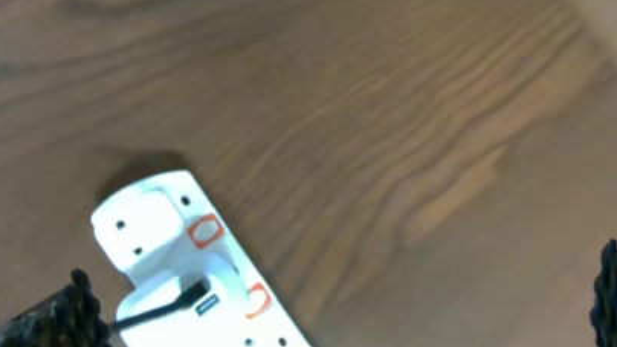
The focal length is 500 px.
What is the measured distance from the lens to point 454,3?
1.398 ft

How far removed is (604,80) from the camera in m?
0.444

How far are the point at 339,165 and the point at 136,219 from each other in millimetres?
150

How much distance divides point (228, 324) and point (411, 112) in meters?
0.217

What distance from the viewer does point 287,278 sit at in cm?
35.9

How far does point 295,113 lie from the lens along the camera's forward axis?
1.247ft

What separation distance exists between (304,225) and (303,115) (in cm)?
8.4

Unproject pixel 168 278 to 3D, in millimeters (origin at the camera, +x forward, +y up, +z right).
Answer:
(284, -58, -77)

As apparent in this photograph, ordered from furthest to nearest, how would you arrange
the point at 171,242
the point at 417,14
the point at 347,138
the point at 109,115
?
the point at 417,14 → the point at 347,138 → the point at 109,115 → the point at 171,242

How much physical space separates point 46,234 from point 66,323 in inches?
10.96

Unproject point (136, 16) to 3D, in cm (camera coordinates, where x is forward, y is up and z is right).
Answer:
(36.4, 11.7, -12.7)

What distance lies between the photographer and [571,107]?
0.430 meters

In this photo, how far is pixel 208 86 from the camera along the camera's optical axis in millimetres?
368

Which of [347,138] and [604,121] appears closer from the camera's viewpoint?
[347,138]

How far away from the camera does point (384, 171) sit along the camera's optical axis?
0.388 meters

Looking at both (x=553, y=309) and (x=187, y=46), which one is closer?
(x=187, y=46)

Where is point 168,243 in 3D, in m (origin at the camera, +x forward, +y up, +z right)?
(0.316, -0.043, -0.086)

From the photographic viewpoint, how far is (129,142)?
34.9cm

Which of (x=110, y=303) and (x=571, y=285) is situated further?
(x=571, y=285)

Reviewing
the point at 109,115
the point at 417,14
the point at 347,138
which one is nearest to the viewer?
the point at 109,115

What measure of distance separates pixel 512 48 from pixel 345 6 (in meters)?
0.158

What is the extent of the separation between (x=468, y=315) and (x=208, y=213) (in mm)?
210

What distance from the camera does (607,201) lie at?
42.3cm
